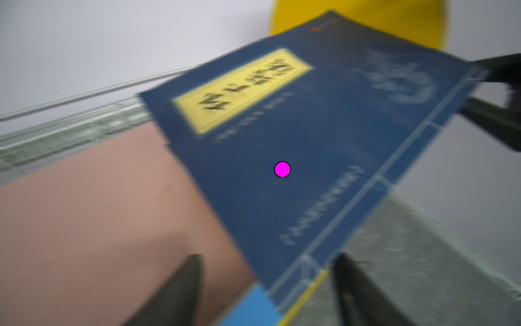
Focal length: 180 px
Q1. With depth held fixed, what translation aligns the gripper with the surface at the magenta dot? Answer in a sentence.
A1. Translate 1.1 cm to the right and 4.0 cm up.

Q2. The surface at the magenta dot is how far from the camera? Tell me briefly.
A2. Depth: 9.8 cm.

